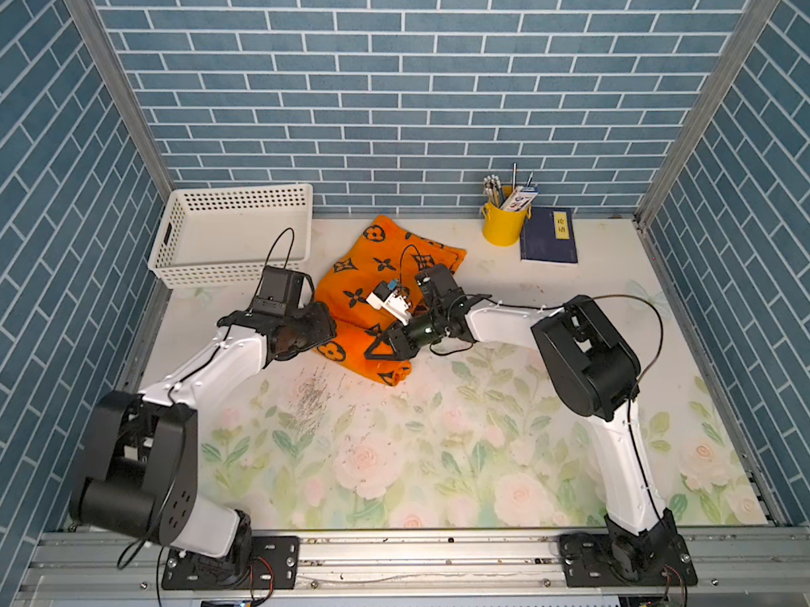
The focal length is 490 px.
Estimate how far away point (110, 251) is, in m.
0.958
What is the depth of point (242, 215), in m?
1.224
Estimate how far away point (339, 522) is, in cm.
78.9
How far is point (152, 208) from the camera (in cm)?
113.9
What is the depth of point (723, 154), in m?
0.992
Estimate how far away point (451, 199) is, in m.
1.234
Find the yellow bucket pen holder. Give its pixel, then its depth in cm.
(501, 228), 115.4 cm
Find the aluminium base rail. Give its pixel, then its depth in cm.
(54, 561), 76.8 cm
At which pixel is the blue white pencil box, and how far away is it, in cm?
(521, 196), 104.2 cm
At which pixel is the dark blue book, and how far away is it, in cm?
(549, 235), 119.4 cm
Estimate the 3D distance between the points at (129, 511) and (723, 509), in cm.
89.0
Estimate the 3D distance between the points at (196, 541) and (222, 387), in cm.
18.2
